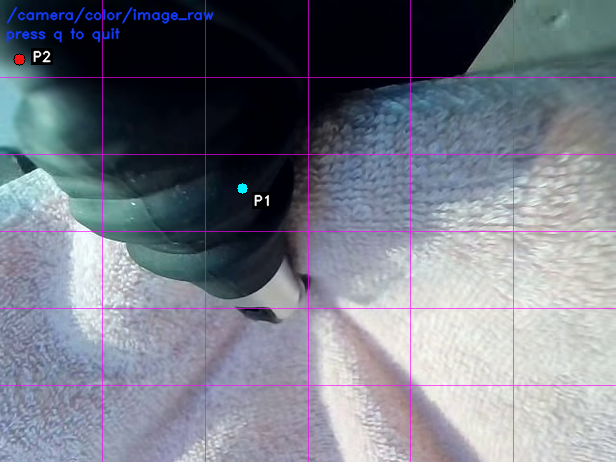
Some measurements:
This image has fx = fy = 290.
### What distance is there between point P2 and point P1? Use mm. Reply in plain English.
The distance is about 39 mm.

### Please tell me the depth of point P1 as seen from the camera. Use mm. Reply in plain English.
Roughly 65 mm.

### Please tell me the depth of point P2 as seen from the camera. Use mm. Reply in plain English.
Somewhere near 37 mm.

